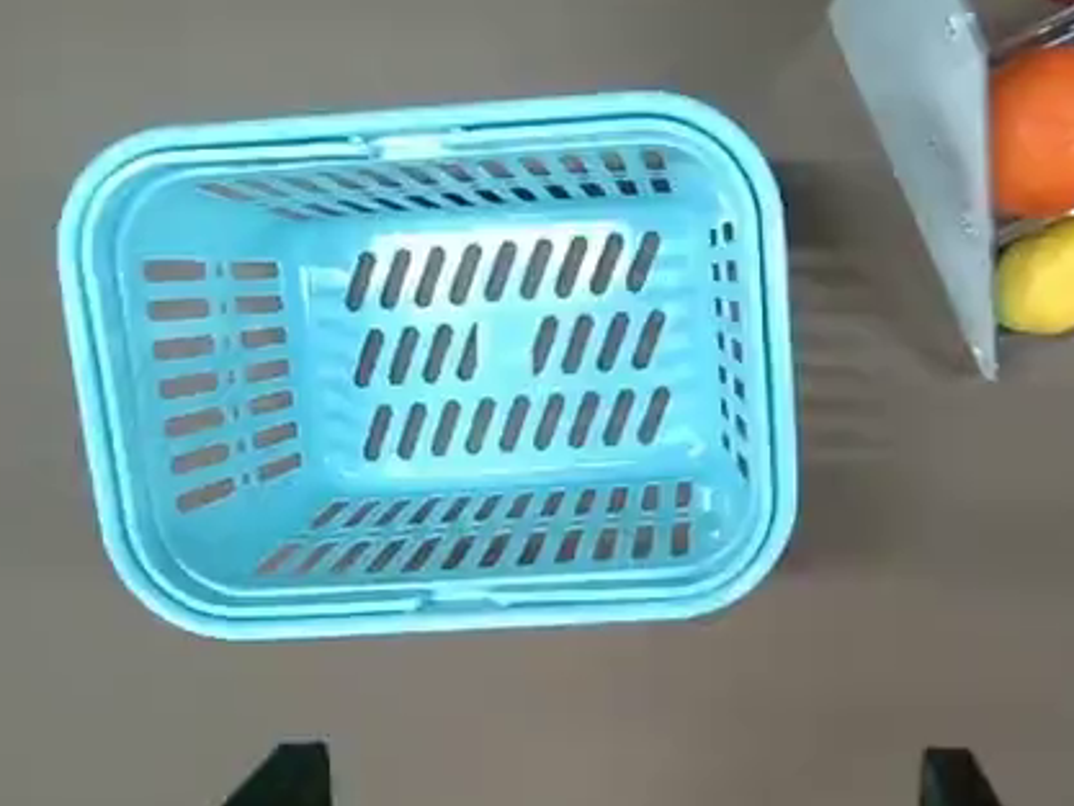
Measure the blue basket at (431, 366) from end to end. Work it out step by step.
True size ≈ 32.0 cm
Edges: (79, 395), (788, 346)
Apparent size = √((788 - 79)² + (395 - 346)²) = 711 px
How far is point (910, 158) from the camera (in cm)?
55.0
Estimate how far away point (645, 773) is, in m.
0.664
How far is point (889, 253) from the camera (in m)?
0.605
